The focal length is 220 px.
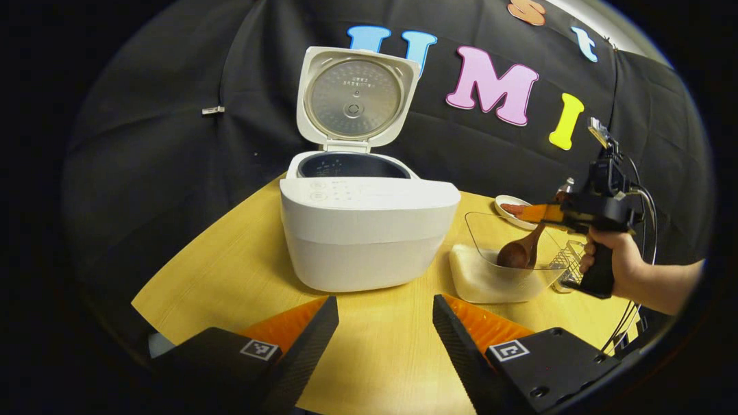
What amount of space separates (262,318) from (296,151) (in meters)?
0.749

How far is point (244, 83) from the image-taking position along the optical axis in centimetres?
64.3

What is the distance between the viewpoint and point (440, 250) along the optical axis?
17.36 inches

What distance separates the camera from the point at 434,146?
29.64 inches

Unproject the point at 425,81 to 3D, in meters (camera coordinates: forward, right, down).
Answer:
(0.633, 0.191, -0.504)

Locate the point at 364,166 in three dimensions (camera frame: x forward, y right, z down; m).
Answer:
(0.463, -0.009, -0.101)

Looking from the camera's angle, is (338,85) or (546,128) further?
(546,128)

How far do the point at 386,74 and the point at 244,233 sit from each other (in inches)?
18.31

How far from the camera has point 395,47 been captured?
575 mm

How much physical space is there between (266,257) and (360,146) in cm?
32.5

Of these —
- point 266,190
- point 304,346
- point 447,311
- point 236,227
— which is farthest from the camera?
point 266,190

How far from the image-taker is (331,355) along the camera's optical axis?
21.4cm

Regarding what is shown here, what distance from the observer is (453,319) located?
0.345ft

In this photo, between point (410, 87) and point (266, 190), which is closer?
point (410, 87)

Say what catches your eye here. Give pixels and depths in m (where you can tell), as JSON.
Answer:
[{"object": "table", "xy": [231, 271], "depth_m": 0.304}, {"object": "clear container", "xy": [501, 273]}, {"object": "white rice", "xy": [474, 281], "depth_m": 0.298}]

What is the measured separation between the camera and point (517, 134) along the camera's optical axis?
0.663m

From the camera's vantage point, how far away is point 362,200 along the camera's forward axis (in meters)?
0.222

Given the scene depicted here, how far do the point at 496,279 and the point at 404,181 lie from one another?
217mm
